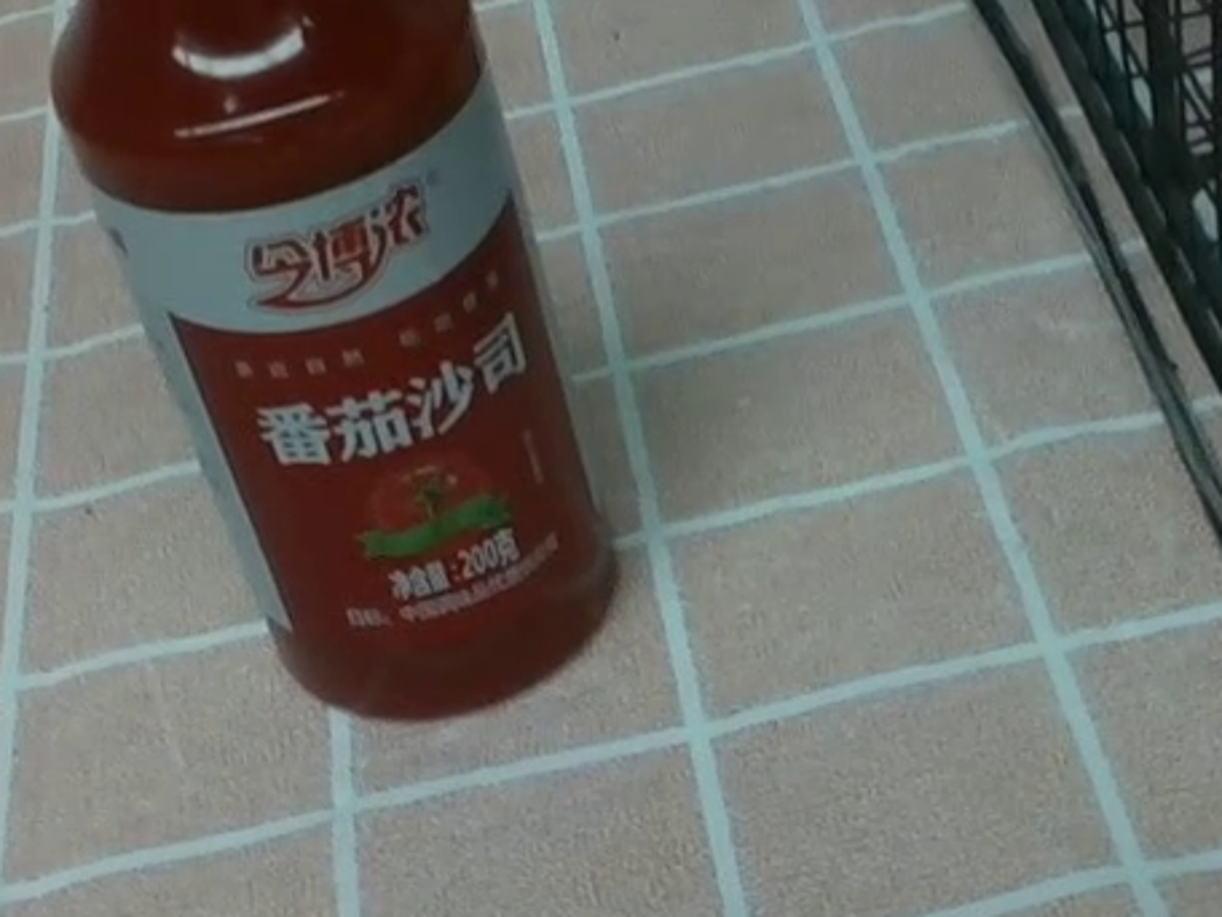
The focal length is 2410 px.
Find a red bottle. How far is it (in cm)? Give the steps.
Pixel: (272, 87)
Edge pixels: (81, 163), (478, 50)
Span in pixels = sqrt((478 - 81)^2 + (163 - 50)^2) = 413 px
Real span ≈ 4.7 cm
Distance = focal length * real span / span in pixels = 2410 * 4.7 / 413 = 27.4 cm
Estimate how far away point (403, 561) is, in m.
0.309
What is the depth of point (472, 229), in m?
0.286
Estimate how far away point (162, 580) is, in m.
0.363
